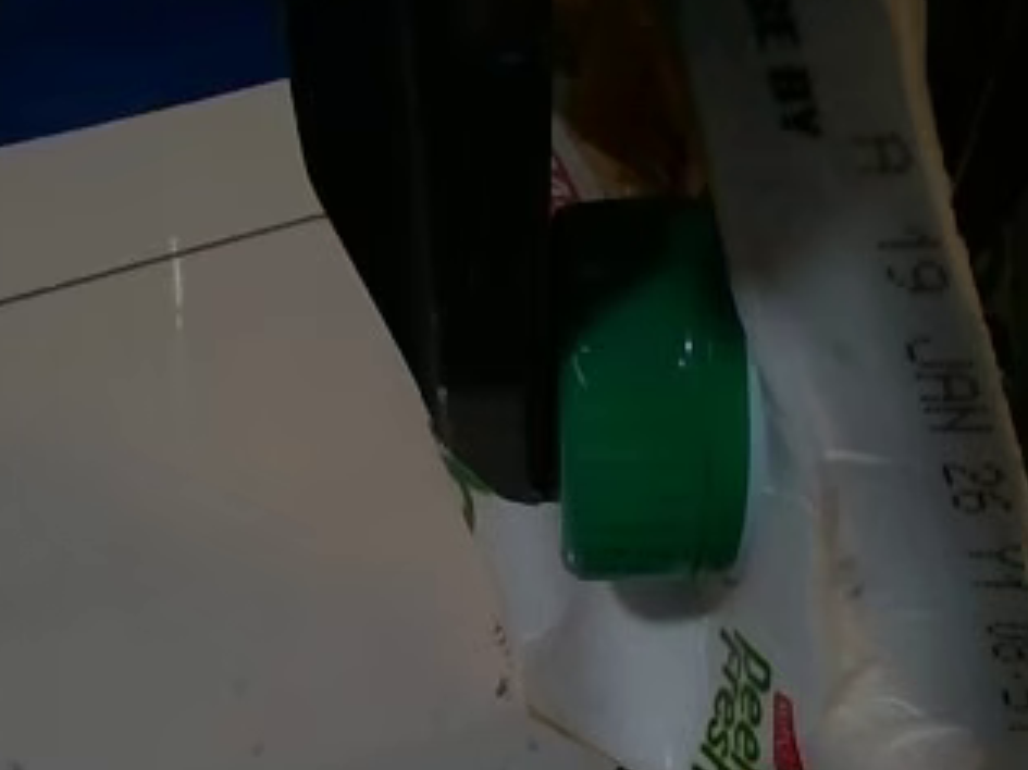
breadth of the green screw cap at (647,435) = 1.2 cm
longest extent of the green screw cap at (647,435) = 2.5 cm
measured distance the green screw cap at (647,435) to the white carton at (866,504) = 1.4 cm
range to the green screw cap at (647,435) = 8.4 cm
